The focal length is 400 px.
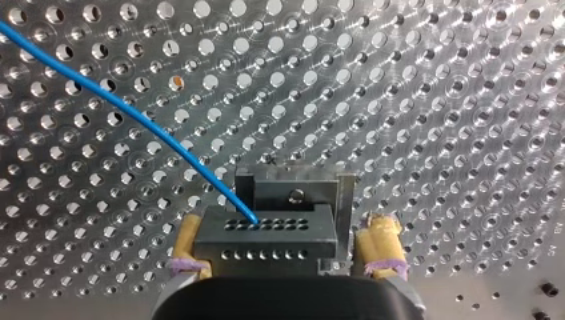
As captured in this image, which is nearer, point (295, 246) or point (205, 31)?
point (295, 246)

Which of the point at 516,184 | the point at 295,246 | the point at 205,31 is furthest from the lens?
the point at 516,184

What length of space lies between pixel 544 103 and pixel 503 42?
0.054 m

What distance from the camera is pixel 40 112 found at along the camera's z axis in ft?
0.811

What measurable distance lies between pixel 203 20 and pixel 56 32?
3.32 inches

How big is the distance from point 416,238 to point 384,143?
0.084 metres

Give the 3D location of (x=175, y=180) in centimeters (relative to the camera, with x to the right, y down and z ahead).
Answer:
(-7.4, 0.6, 27.3)

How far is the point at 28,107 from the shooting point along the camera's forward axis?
0.811ft

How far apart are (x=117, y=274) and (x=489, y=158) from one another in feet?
0.909

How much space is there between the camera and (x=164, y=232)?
28.2 cm

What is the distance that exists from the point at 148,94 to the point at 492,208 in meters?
0.254

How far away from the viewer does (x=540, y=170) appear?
28.7 cm

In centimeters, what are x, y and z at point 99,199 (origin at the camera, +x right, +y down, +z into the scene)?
(-12.3, 1.9, 26.9)

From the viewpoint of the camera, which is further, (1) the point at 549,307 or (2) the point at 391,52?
(1) the point at 549,307

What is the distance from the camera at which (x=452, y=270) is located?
1.046 ft

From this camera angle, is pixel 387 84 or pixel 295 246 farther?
pixel 387 84

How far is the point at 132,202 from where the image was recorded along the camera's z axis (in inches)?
10.90

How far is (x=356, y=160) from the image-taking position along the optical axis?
0.907 ft

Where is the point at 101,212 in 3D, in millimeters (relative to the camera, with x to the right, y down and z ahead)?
(-123, 28, 272)

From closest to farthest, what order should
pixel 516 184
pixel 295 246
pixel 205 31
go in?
pixel 295 246 → pixel 205 31 → pixel 516 184

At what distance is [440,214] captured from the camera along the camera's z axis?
0.298 meters

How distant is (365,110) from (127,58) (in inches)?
5.94

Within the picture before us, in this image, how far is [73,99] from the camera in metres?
0.246
